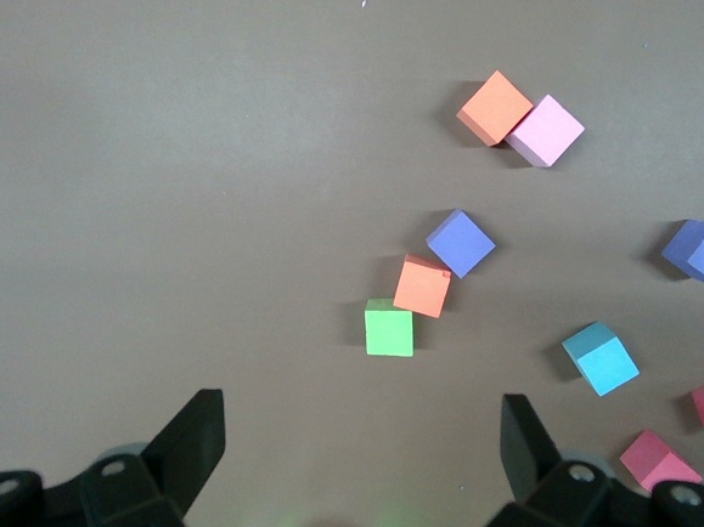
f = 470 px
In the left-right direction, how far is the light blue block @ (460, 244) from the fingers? 0.09 m to the right.
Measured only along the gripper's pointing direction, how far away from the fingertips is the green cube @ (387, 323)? 0.43 m.
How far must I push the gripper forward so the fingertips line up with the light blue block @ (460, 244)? 0.41 m.
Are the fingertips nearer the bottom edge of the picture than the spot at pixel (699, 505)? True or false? False.
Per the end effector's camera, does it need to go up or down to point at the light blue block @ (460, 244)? Up.
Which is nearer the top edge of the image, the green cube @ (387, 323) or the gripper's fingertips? The green cube @ (387, 323).
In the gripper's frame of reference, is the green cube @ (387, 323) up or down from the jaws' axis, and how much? 0.08 m down.
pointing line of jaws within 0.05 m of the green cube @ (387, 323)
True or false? False.
